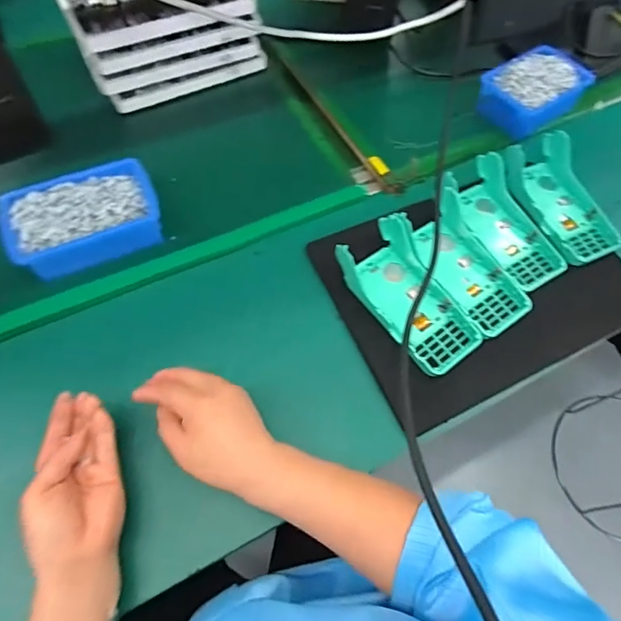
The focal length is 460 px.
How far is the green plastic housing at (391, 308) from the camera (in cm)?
50.0
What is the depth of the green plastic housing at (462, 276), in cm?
51.8
